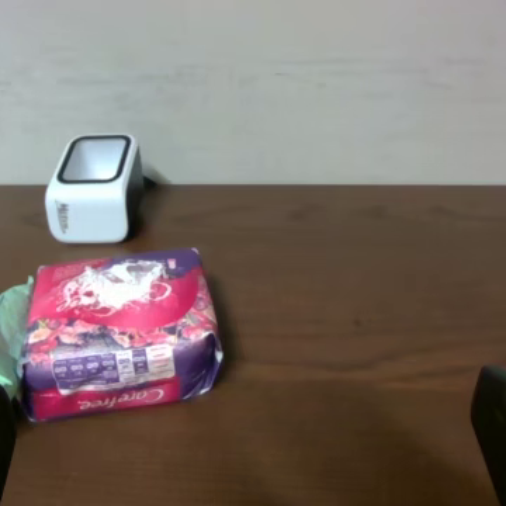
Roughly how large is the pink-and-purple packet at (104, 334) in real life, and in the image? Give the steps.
True size ≈ 12.1 cm
Opposite edges: (24, 346), (216, 318)
Size in pixels = √((216 - 24)² + (346 - 318)²) = 194 px
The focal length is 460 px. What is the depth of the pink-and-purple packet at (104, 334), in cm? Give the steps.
Distance from the camera = focal length · true size / size in pixels = 460 · 12.1 / 194 = 28.7 cm
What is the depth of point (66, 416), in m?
0.295
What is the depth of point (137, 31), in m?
0.524
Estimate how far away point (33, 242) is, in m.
0.507
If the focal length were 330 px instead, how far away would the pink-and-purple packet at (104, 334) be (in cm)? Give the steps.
Distance from the camera = focal length · true size / size in pixels = 330 · 12.1 / 194 = 20.6 cm
